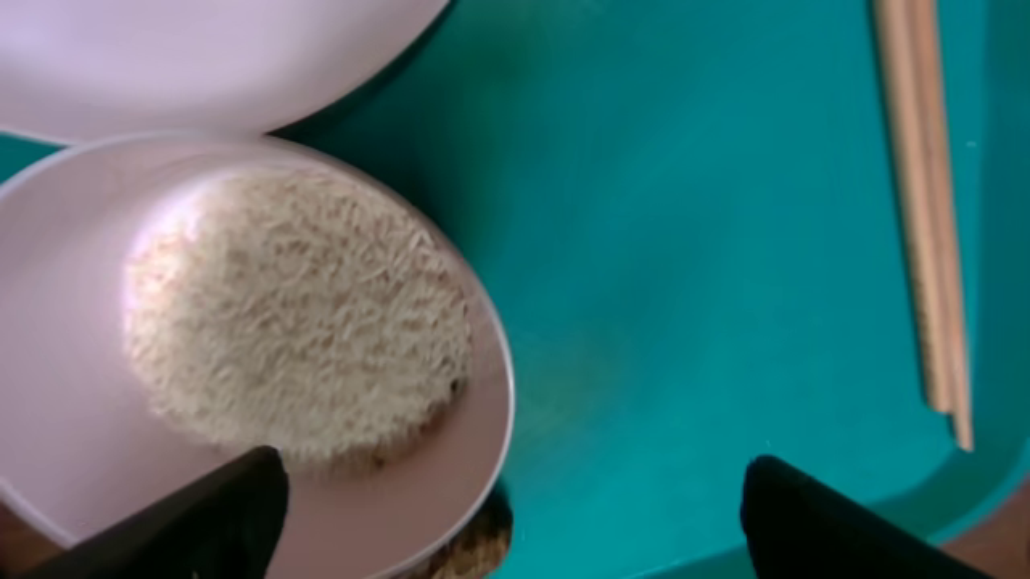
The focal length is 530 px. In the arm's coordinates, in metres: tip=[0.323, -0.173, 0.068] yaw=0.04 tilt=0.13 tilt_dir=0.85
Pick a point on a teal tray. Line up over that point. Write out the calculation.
Teal tray: at (634, 143)
Going straight down, the gripper lands at: (501, 391)
Error right in the picture ~ 0.041 m
Error up in the picture ~ 0.052 m
Picture right, in the arm's axes = (cos(yaw), sin(yaw)) = (cos(0.04), sin(0.04)) = (0.999, 0.040)
Picture up, in the arm's axes = (-sin(yaw), cos(yaw)) = (-0.040, 0.999)
Move = error right * picture right + error up * picture up = 0.041 * (0.999, 0.040) + 0.052 * (-0.040, 0.999) = (0.039, 0.054) m
New position = tip + move = (0.323, -0.173) + (0.039, 0.054) = (0.362, -0.119) m
Distance to move = sqrt(0.039**2 + 0.054**2) = 0.067 m
Lined up before the move (within 0.02 m)? 0.067 >= 0.02, so no
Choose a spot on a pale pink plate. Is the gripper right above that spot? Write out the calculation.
Pale pink plate: at (94, 459)
Going straight down, the gripper lands at: (501, 391)
Error right in the picture ~ -0.106 m
Error up in the picture ~ -0.025 m
Picture right, in the arm's axes = (cos(yaw), sin(yaw)) = (cos(0.04), sin(0.04)) = (0.999, 0.040)
Picture up, in the arm's axes = (-sin(yaw), cos(yaw)) = (-0.040, 0.999)
Move = error right * picture right + error up * picture up = -0.106 * (0.999, 0.040) + (-0.025) * (-0.040, 0.999) = (-0.105, -0.029) m
New position = tip + move = (0.323, -0.173) + (-0.105, -0.029) = (0.218, -0.202) m
Distance to move = sqrt((-0.105)**2 + (-0.029)**2) = 0.109 m
Lined up (within 0.02 m)? 0.109 >= 0.02, so no
